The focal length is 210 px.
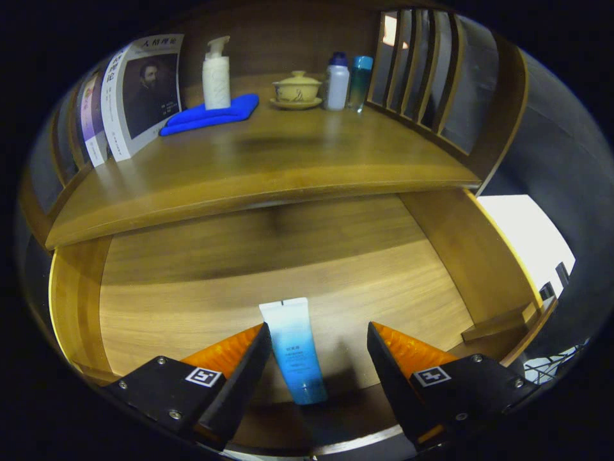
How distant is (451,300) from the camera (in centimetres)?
18.3

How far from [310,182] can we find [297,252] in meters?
0.10

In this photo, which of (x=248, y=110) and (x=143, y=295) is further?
(x=248, y=110)

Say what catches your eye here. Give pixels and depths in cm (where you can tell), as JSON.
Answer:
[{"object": "white-to-blue tube", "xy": [293, 349], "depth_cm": 14.8}, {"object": "folded blue cloth", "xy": [211, 115], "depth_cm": 24.5}, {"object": "teal bottle", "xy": [361, 80]}, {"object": "saucer", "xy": [296, 105], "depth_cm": 27.9}, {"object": "open drawer", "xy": [287, 282], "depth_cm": 20.3}, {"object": "white pump bottle", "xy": [217, 74]}]

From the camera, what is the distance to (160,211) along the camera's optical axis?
127mm

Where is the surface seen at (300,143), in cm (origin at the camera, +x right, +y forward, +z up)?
(-0.7, 19.8, 10.2)

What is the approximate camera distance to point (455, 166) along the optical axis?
193mm

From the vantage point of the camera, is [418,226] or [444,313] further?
[418,226]

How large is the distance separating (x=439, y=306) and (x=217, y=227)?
0.28 metres

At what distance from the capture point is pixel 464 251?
182mm

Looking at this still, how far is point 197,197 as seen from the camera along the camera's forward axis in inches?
5.38

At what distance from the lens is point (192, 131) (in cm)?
23.6

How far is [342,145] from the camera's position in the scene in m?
0.20

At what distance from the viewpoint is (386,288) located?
0.20m

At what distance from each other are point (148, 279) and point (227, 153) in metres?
0.18

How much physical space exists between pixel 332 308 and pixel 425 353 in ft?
0.36

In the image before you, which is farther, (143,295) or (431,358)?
(143,295)

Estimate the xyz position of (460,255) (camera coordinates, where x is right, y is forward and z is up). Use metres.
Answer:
(0.172, 0.189, -0.031)
